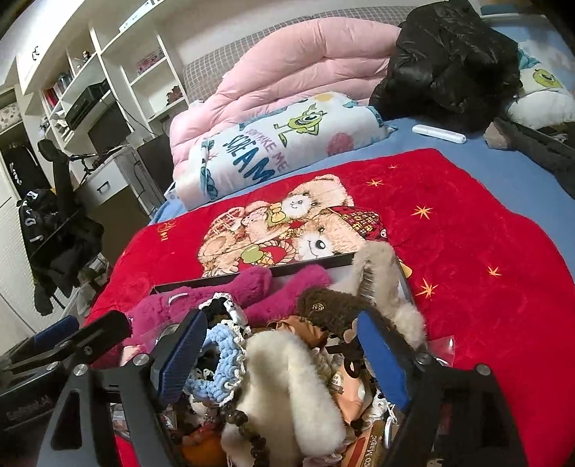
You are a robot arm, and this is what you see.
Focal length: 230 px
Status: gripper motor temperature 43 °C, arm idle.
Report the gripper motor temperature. The gripper motor temperature is 43 °C.
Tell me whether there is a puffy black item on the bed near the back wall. Yes, a puffy black item is on the bed near the back wall.
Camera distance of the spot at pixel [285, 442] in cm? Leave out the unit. 9.0
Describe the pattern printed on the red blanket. It has cartoon teddy bears and scattered gold stars on it.
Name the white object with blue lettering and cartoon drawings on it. A pillow
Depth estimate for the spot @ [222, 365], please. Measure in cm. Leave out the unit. 12.4
